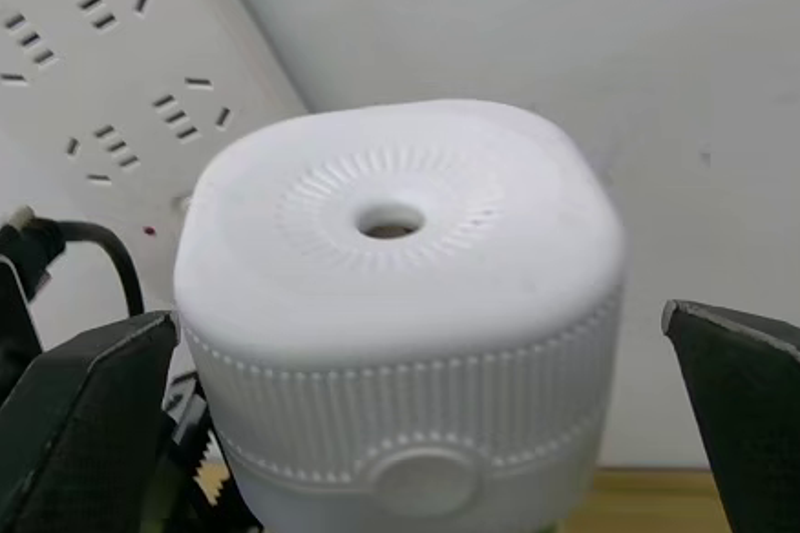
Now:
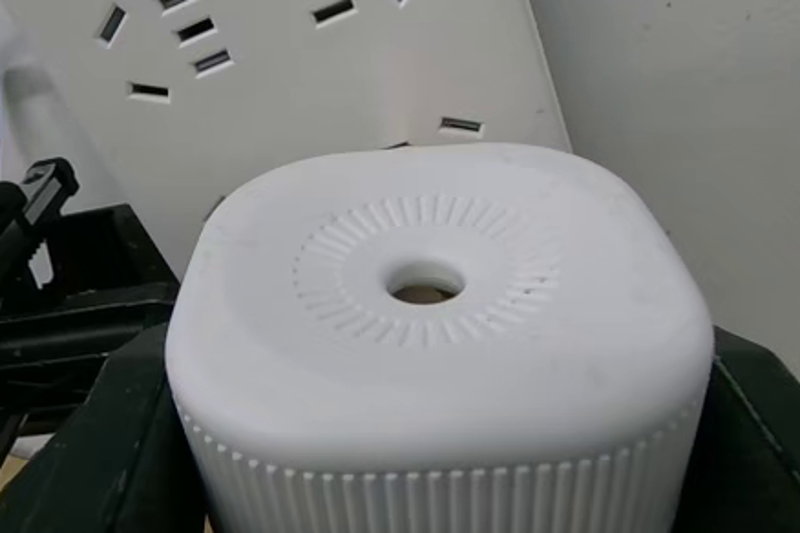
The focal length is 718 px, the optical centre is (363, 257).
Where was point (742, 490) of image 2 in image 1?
on the gripper
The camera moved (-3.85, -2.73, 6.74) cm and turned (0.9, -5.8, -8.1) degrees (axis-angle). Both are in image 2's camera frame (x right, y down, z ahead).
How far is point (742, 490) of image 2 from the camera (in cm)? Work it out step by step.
In image 1: it moves with the camera, so can't triangulate
Depth ≈ 6.9 cm
